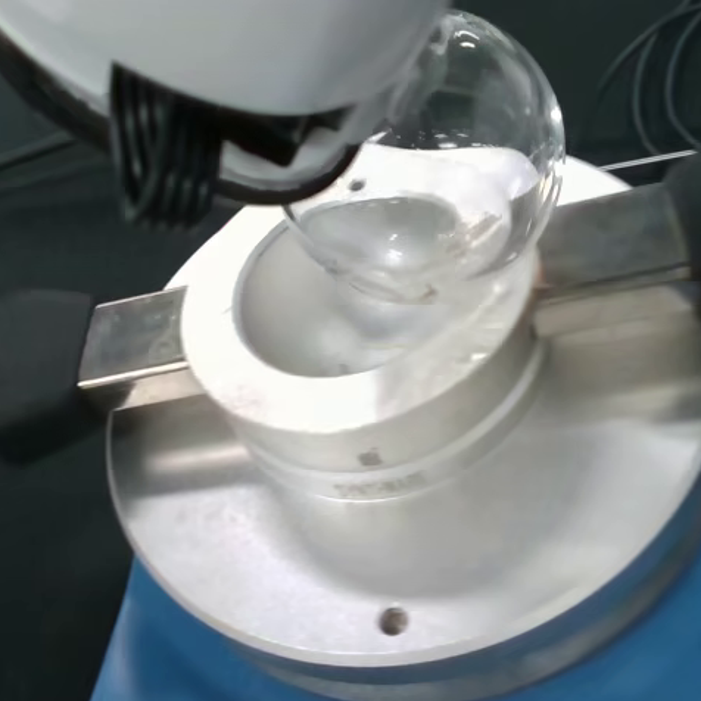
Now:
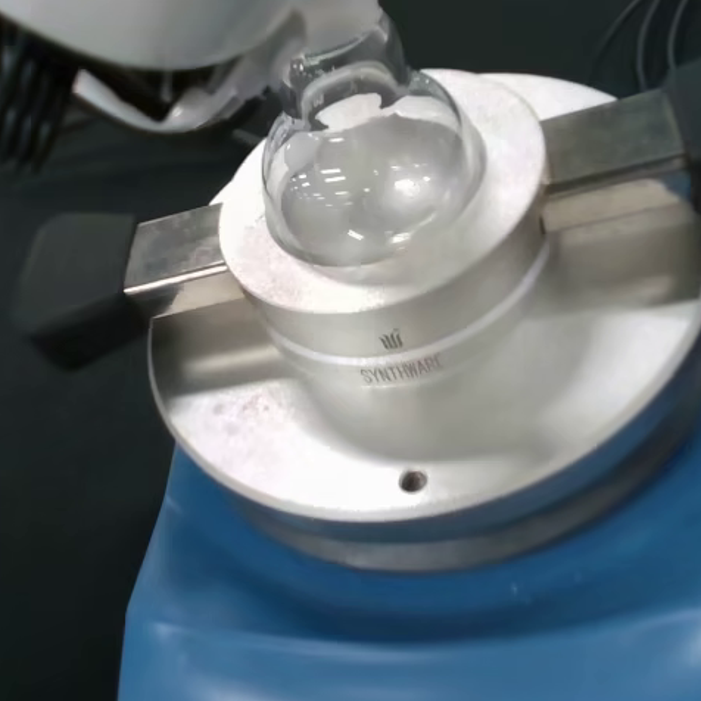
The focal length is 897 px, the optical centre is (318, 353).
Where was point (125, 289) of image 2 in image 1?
[79, 382]
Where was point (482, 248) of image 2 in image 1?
[469, 363]
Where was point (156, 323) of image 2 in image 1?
[116, 414]
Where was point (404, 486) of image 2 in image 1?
[383, 627]
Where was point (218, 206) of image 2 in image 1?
[182, 291]
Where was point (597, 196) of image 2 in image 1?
[596, 301]
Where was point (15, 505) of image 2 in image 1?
out of view
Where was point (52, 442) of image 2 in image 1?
[15, 502]
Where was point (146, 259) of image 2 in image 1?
[103, 348]
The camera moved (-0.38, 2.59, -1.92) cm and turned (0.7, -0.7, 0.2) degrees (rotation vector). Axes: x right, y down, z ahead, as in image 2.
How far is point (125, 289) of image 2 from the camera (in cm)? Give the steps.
Match in image 1: (79, 382)
Lens distortion: small
Corrected for the turn = (79, 382) rotated by (-0.7, 0.7, -0.2) degrees = (91, 394)
Shift in y = 394 - 289 = 105 px
Pixels from centre = 394 - 353 = 41 px
Depth = (focal length * move down - pixels from centre * move ahead) / shift = (897 * 2.59 - 41 * (-1.92)) / 105 = (2323.23 - (-78.72)) / 105 = 2401.95 / 105 = 22.9 cm
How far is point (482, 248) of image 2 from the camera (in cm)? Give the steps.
Match in image 1: (469, 363)
Lens distortion: small
Corrected for the turn = (469, 363) rotated by (-0.7, 0.7, -0.2) degrees = (480, 373)
Shift in y = 373 - 248 = 125 px
Pixels from centre = 373 - 353 = 20 px
Depth = (focal length * move down - pixels from centre * move ahead) / shift = (897 * 2.59 - 20 * (-1.92)) / 125 = (2323.23 - (-38.4)) / 125 = 2361.63 / 125 = 18.9 cm
